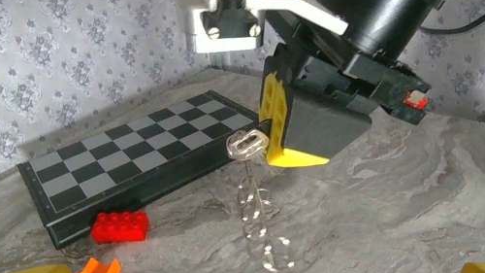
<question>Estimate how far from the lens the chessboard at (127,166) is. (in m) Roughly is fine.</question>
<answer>around 0.55 m</answer>
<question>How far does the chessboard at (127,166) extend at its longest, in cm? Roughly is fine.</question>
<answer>around 35 cm</answer>
